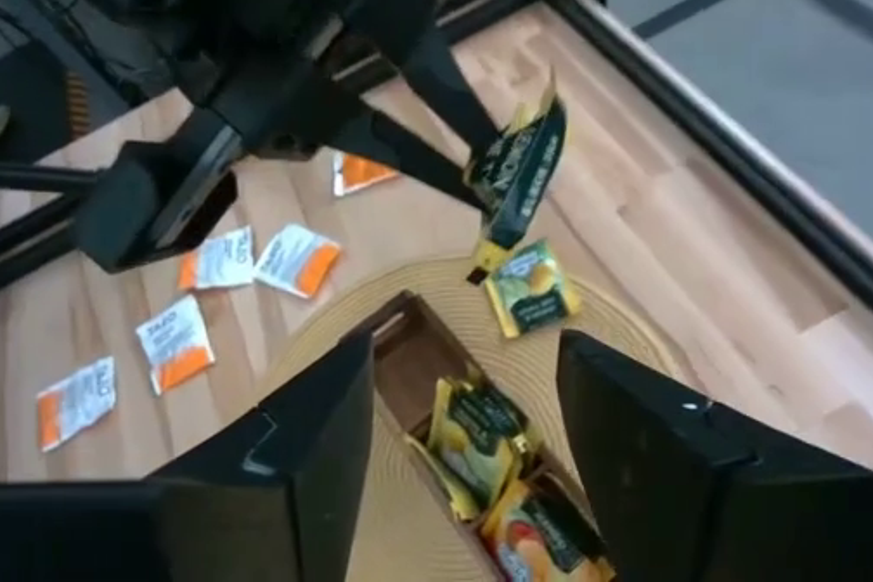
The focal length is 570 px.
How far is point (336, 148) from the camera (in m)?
0.159
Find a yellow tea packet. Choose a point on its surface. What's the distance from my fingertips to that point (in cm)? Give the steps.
Where the fingertips would meet: pixel (477, 361), depth ≈ 10.9 cm
Yellow tea packet: pixel (536, 298), depth ≈ 46.5 cm
Ahead = object depth − fingertip depth = 46.5 − 10.9 = 35.6 cm
Right of the fingertips ≈ 8.3 cm
Down from the fingertips ≈ 0.9 cm
Straight-line distance = √(ahead² + right² + down²) = √(35.6² + 8.3² + 0.9²) = 36.6 cm
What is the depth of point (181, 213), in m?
0.167
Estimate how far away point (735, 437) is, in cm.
6.5
